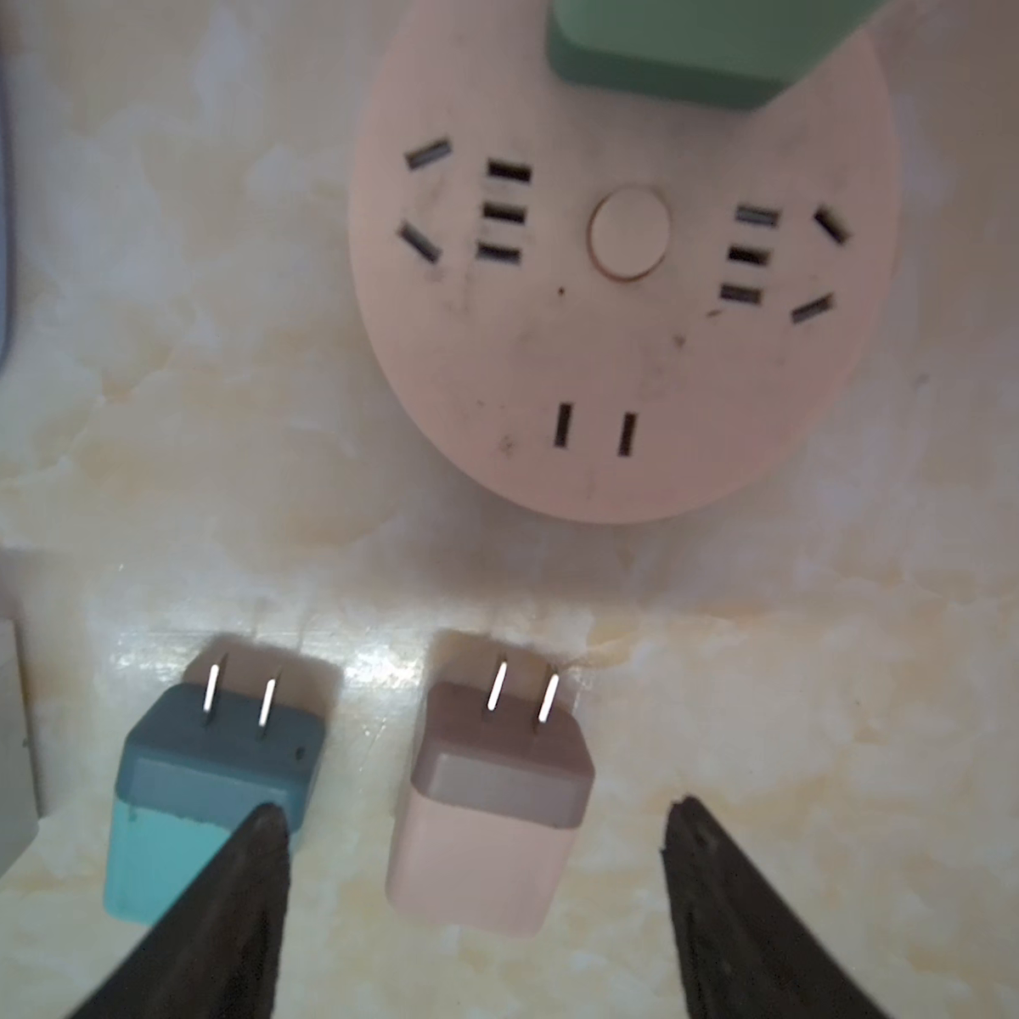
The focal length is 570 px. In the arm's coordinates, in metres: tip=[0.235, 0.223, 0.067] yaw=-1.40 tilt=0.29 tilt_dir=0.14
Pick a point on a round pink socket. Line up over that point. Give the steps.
Round pink socket: at (619, 353)
Going straight down, the gripper lands at: (468, 707)
Gap right in the picture ≈ 0.028 m
Gap up in the picture ≈ 0.075 m
Picture right, in the arm's axes = (cos(yaw), sin(yaw)) = (cos(-1.40), sin(-1.40)) = (0.170, -0.985)
Picture up, in the arm's axes = (-sin(yaw), cos(yaw)) = (0.985, 0.170)
Move = gap right × picture right + gap up × picture up = 0.028 × (0.170, -0.985) + 0.075 × (0.985, 0.170) = (0.079, -0.015) m
Goal = tip + move = (0.235, 0.223) + (0.079, -0.015) = (0.314, 0.208) m
Distance to move = √(0.079² + (-0.015)²) = 0.080 m
Lined up before moving (within 0.02 m)? 0.080 ≥ 0.02, so no
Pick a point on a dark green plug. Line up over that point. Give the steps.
Dark green plug: at (706, 53)
Going straight down, the gripper lands at: (468, 707)
Gap right in the picture ≈ 0.035 m
Gap up in the picture ≈ 0.113 m
Picture right, in the arm's axes = (cos(yaw), sin(yaw)) = (cos(-1.40), sin(-1.40)) = (0.170, -0.985)
Picture up, in the arm's axes = (-sin(yaw), cos(yaw)) = (0.985, 0.170)
Move = gap right × picture right + gap up × picture up = 0.035 × (0.170, -0.985) + 0.113 × (0.985, 0.170) = (0.117, -0.015) m
Goal = tip + move = (0.235, 0.223) + (0.117, -0.015) = (0.352, 0.208) m
Distance to move = √(0.117² + (-0.015)²) = 0.118 m
Lined up before moving (within 0.02 m)? 0.118 ≥ 0.02, so no
